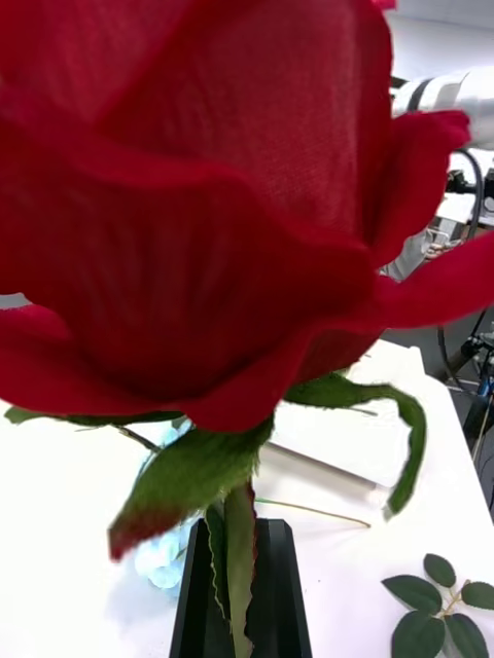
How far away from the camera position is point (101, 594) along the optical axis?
1.216 ft

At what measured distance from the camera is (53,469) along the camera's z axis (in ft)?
1.594

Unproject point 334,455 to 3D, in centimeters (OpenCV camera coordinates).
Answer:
(13.2, 18.6, 59.1)

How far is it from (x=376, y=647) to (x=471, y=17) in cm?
587.6

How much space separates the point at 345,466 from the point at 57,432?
0.398 meters

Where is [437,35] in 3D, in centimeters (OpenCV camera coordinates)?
(216.4, -330.3, 447.3)

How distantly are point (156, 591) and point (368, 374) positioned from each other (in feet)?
1.742

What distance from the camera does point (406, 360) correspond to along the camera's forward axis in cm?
73.1

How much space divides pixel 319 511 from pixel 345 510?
3.7 centimetres

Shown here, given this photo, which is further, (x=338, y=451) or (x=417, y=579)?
(x=338, y=451)

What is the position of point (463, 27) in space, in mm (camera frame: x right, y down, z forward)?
(2398, -3320, 4378)

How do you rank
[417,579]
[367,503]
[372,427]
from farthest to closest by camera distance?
[372,427]
[367,503]
[417,579]

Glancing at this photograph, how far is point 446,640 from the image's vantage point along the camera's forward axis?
1.295 ft

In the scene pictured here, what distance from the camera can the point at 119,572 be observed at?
15.47 inches

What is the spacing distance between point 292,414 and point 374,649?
0.335 metres

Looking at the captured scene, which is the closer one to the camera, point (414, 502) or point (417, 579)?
point (417, 579)

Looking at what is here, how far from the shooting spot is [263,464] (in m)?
0.566

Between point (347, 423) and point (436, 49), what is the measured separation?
547.9cm

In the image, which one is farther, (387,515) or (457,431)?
(457,431)

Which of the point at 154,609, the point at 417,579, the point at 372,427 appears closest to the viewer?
the point at 154,609

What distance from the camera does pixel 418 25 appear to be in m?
4.489

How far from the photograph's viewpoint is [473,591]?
1.385 ft

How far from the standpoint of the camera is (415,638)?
0.382m
